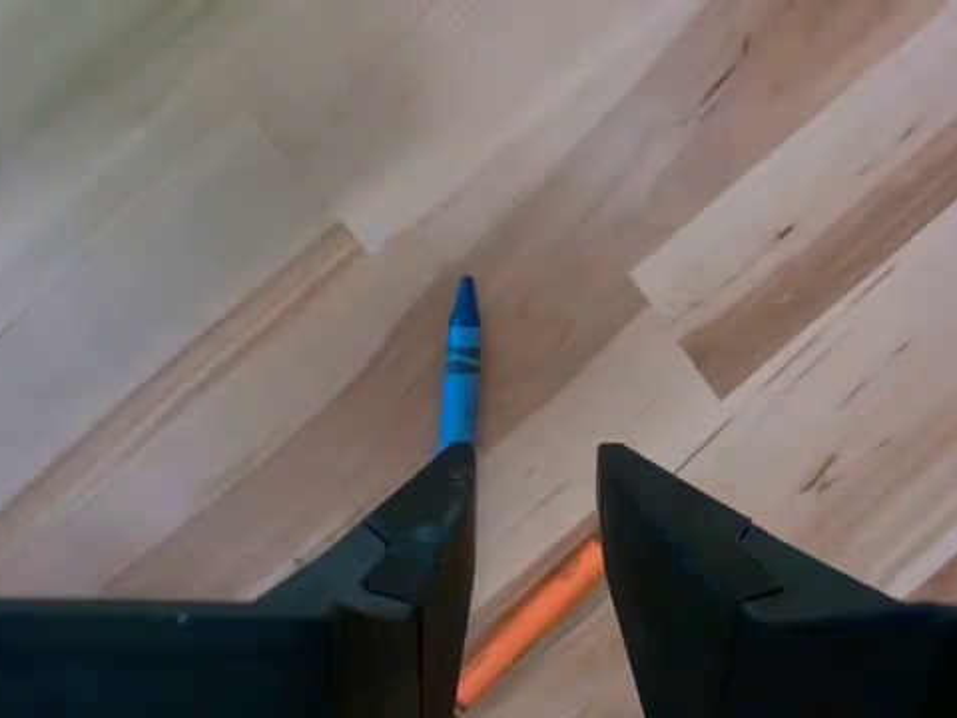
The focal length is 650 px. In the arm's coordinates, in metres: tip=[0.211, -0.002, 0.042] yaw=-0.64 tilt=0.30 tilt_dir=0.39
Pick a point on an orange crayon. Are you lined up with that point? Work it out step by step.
Orange crayon: pixel (529, 619)
Going straight down, the gripper lands at: (490, 418)
Gap right in the picture ≈ 0.010 m
Gap up in the picture ≈ -0.056 m
Picture right, in the arm's axes = (cos(yaw), sin(yaw)) = (cos(-0.64), sin(-0.64)) = (0.802, -0.597)
Picture up, in the arm's axes = (-sin(yaw), cos(yaw)) = (0.597, 0.802)
Move = gap right × picture right + gap up × picture up = 0.010 × (0.802, -0.597) + (-0.056) × (0.597, 0.802) = (-0.025, -0.051) m
New position = tip + move = (0.211, -0.002) + (-0.025, -0.051) = (0.186, -0.053) m
Length of the move = √((-0.025)² + (-0.051)²) = 0.057 m
Lined up (within 0.02 m)? 0.057 ≥ 0.02, so no
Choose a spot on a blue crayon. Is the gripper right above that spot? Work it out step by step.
Blue crayon: pixel (463, 369)
Going straight down, the gripper lands at: (490, 418)
Gap right in the picture ≈ -0.007 m
Gap up in the picture ≈ 0.013 m
Picture right, in the arm's axes = (cos(yaw), sin(yaw)) = (cos(-0.64), sin(-0.64)) = (0.802, -0.597)
Picture up, in the arm's axes = (-sin(yaw), cos(yaw)) = (0.597, 0.802)
Move = gap right × picture right + gap up × picture up = -0.007 × (0.802, -0.597) + 0.013 × (0.597, 0.802) = (0.002, 0.015) m
New position = tip + move = (0.211, -0.002) + (0.002, 0.015) = (0.213, 0.013) m
Length of the move = √(0.002² + 0.015²) = 0.015 m
Lined up (within 0.02 m)? 0.015 < 0.02, so yes
